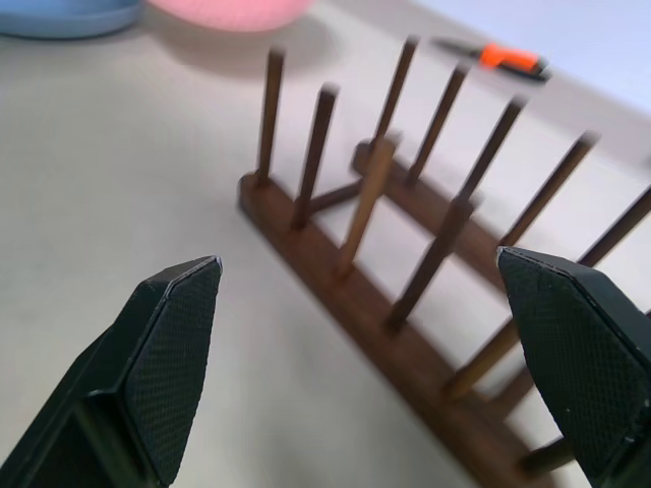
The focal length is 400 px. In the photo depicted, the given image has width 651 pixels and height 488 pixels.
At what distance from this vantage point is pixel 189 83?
321 mm

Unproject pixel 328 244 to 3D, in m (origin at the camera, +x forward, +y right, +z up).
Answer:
(0.211, 0.004, 0.000)

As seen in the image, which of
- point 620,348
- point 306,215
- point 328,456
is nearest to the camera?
point 620,348

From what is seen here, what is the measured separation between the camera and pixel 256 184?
0.768 ft

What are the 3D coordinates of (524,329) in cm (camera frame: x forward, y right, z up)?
(9.0, 4.6, -1.9)

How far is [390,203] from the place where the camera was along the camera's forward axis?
272 mm

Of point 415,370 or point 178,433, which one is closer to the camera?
point 178,433

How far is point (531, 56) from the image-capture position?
0.548 m

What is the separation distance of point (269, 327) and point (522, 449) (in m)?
0.114

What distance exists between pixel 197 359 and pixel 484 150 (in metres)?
0.207

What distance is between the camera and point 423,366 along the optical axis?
17.0cm

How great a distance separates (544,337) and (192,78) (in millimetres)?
327

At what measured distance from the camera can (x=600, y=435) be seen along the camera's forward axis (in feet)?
0.215

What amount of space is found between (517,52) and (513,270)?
1.971 ft

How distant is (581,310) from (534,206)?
0.566ft

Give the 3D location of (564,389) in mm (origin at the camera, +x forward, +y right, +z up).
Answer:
(76, 46, -28)

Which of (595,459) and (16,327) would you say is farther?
(16,327)

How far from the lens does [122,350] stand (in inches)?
2.40

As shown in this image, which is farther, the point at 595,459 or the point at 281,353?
the point at 281,353

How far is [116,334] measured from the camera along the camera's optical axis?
0.064 m

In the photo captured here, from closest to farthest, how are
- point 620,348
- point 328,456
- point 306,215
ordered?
1. point 620,348
2. point 328,456
3. point 306,215

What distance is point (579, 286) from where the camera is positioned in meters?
0.072

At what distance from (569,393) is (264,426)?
0.373 feet
